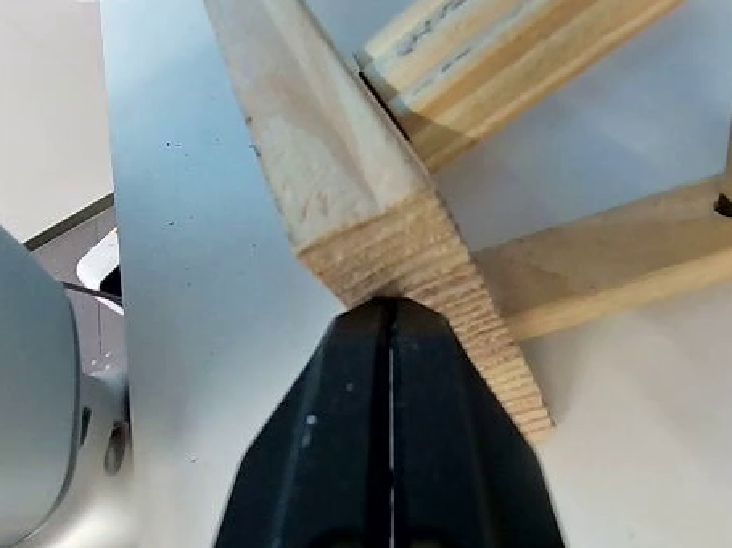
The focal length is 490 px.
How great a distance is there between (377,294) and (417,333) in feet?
0.056

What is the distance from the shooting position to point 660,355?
0.160 m

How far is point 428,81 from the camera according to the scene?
0.097 meters

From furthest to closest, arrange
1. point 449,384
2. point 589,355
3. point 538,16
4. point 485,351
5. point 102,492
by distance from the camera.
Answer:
1. point 102,492
2. point 589,355
3. point 485,351
4. point 538,16
5. point 449,384

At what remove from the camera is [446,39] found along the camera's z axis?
0.314 feet

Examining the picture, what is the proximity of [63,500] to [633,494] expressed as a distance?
0.225 metres

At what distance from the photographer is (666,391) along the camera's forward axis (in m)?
0.153

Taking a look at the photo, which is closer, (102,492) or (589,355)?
(589,355)

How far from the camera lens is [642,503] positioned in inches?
5.53

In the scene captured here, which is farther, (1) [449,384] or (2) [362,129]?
(2) [362,129]

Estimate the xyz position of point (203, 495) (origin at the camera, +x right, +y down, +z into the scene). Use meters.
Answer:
(-0.068, 0.093, 0.210)

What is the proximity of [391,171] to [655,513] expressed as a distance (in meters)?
0.132

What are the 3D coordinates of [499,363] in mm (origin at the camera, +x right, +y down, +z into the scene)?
(34, 23, 122)

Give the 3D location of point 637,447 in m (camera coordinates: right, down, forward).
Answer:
(0.087, 0.055, 0.148)

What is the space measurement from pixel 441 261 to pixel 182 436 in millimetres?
187

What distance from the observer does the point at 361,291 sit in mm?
92

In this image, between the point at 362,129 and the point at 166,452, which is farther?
the point at 166,452

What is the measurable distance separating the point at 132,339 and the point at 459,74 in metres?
0.245

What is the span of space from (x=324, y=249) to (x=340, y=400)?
1.10 inches

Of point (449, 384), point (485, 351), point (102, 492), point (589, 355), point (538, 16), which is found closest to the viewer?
point (449, 384)

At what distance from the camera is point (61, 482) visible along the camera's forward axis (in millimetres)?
210

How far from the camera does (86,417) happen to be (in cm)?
23.2

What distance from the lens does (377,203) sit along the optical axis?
81mm
